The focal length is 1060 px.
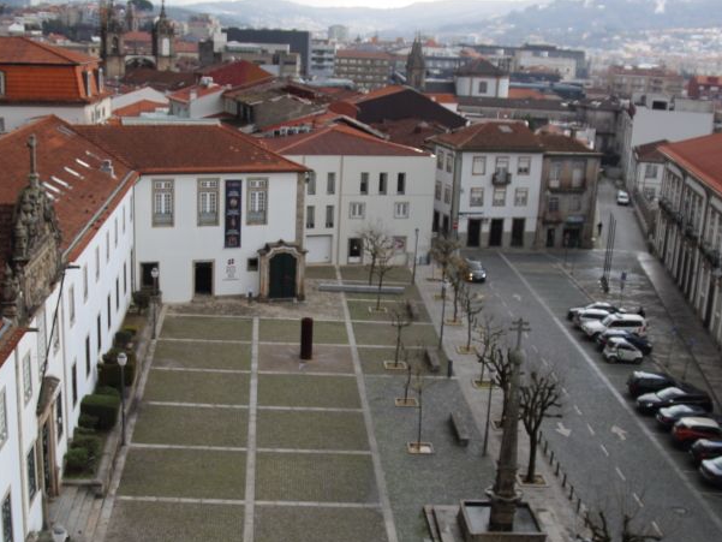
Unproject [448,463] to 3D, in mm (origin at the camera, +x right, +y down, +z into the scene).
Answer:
(3351, 7358, 40368)

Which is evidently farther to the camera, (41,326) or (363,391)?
(363,391)

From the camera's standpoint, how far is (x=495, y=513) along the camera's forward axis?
3306 centimetres

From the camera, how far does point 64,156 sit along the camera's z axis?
169 ft

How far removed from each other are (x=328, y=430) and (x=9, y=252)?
1807cm

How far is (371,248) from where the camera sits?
7098 centimetres

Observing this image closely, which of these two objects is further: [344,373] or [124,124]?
[124,124]

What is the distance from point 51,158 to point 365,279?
27.6 metres

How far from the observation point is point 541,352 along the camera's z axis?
5580 cm

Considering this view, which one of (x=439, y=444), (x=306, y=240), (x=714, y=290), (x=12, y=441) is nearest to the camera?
(x=12, y=441)

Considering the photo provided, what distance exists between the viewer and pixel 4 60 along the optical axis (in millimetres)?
70641

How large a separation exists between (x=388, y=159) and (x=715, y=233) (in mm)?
23715

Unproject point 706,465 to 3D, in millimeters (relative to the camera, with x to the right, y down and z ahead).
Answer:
(12988, 7324, 39910)

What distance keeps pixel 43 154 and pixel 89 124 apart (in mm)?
19236

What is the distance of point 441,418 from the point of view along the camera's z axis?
148ft

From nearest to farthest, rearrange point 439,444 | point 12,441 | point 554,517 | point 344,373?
point 12,441 < point 554,517 < point 439,444 < point 344,373

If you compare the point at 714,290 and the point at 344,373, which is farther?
the point at 714,290

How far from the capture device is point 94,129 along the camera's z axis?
211 ft

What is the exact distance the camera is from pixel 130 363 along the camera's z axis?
47464 millimetres

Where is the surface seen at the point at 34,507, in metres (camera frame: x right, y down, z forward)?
(-9.66, 6.98, 30.72)

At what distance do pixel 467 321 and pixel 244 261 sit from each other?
1407cm

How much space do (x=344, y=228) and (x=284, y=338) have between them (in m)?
20.9

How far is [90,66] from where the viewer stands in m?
75.8
